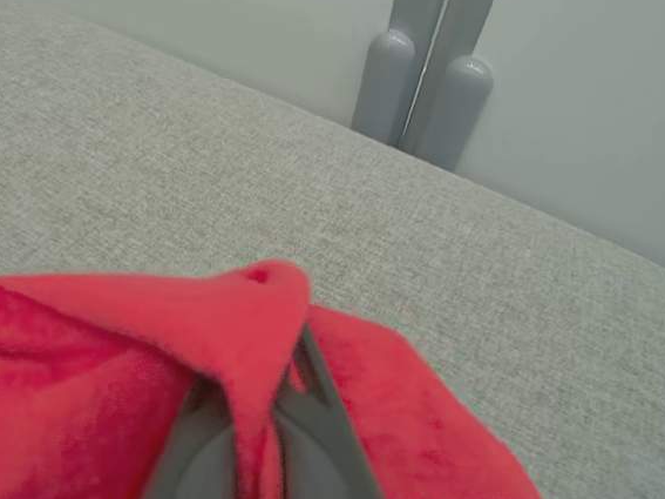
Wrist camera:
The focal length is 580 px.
**Question:** How much distance separates the camera from pixel <5, 6>? Use a full sentence.
**Answer:** The z-distance from the camera to pixel <5, 6> is 26.1 centimetres.

**Question:** Does pixel <203, 392> or pixel <76, 207> sit farther from the camera? Use a full sentence.
**Answer:** Of pixel <203, 392> and pixel <76, 207>, the camera is farther from pixel <76, 207>.

**Question:** How far away does pixel <660, 460> sit from the point where this was shot? Use a full sentence.
**Answer:** Along the camera's viewing axis, pixel <660, 460> is 16.8 centimetres out.

